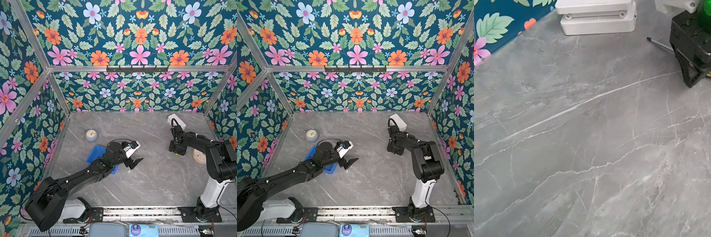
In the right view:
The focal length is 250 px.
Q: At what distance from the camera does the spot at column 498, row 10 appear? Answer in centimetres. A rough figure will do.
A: About 55 cm.
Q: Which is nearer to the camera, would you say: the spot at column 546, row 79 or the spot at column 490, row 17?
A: The spot at column 546, row 79.
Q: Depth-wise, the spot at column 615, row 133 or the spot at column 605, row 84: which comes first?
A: The spot at column 615, row 133.
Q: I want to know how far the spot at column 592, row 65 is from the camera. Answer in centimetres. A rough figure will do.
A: About 45 cm.
